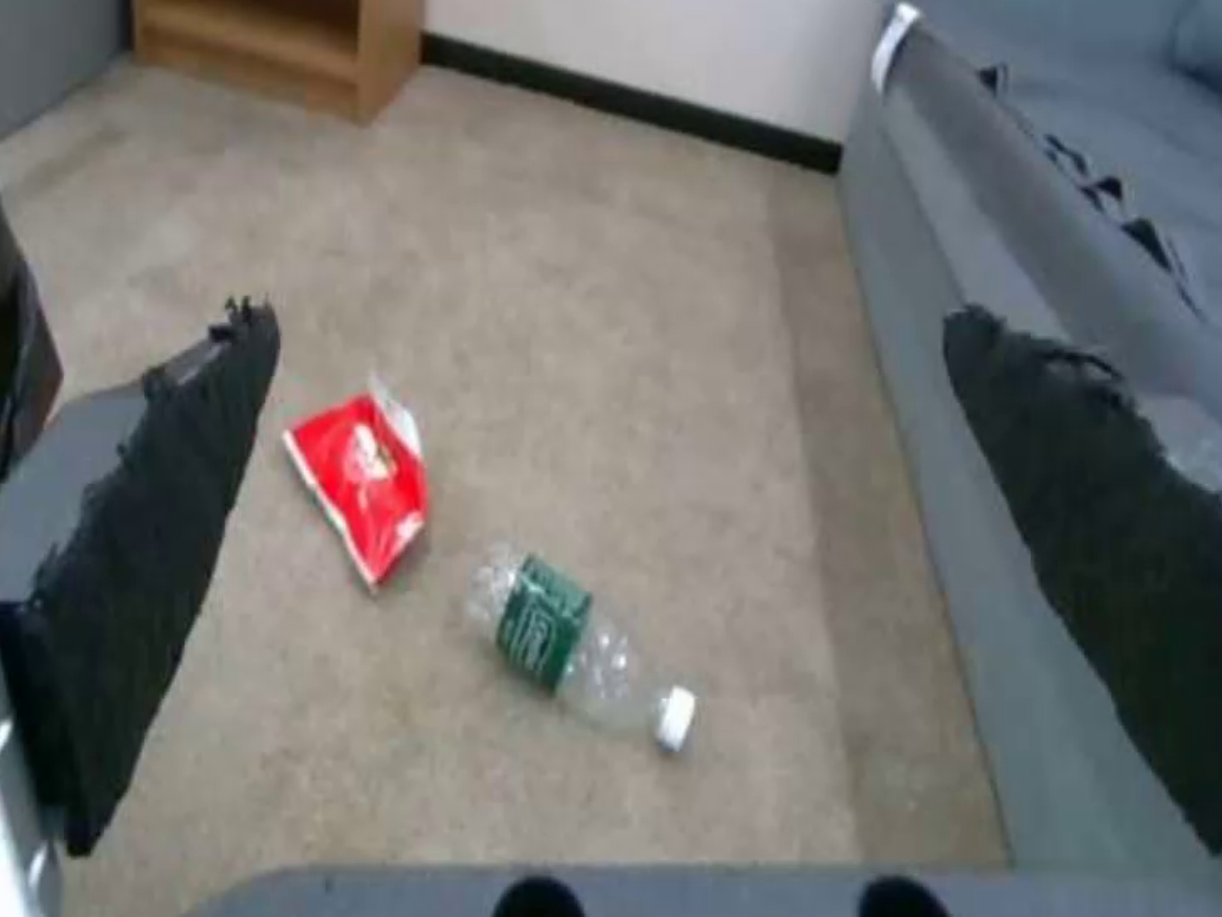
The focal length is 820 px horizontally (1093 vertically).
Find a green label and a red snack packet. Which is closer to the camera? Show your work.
Green label: at (544, 615), depth: about 59.1 cm
Red snack packet: at (360, 455), depth: about 70.0 cm
Depths: 59.1 < 70.0
Closer to the camera: green label
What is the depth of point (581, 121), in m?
1.506
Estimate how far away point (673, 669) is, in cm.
65.5
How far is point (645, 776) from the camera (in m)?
0.581
